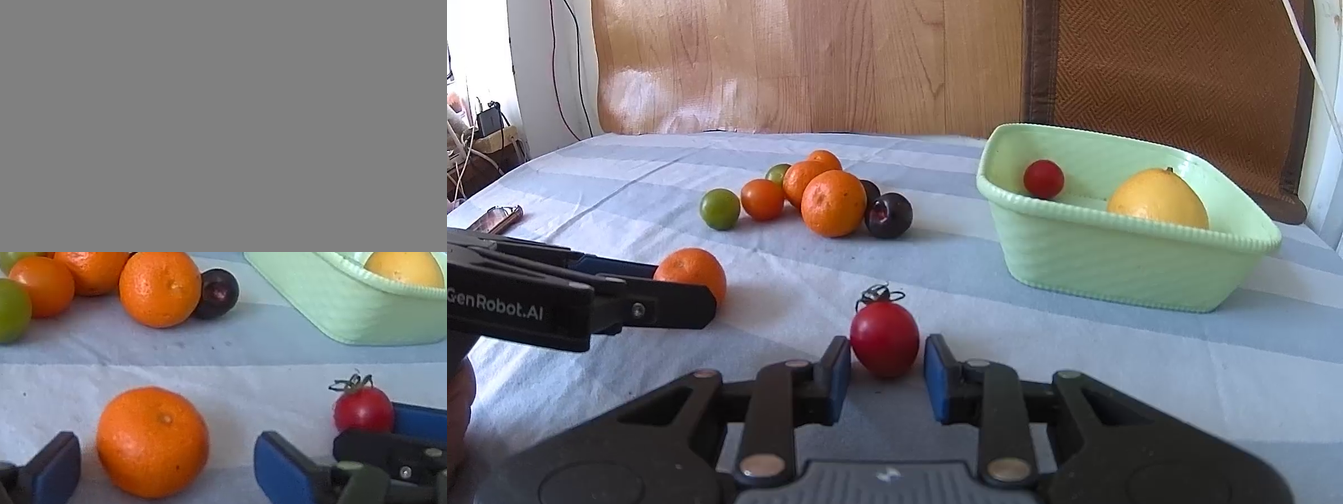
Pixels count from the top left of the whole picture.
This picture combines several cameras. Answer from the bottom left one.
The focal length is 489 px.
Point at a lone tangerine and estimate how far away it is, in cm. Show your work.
Location: (153, 442)
Edges: (95, 442), (208, 442)
Size in pixels = 208 - 95 = 113 px
True size ≈ 3.7 cm
Distance from the camera = focal length * true size / size in pixels = 489 * 3.7 / 113 = 16.0 cm
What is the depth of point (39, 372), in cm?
19.8
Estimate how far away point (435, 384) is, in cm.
28.0
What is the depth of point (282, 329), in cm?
28.4
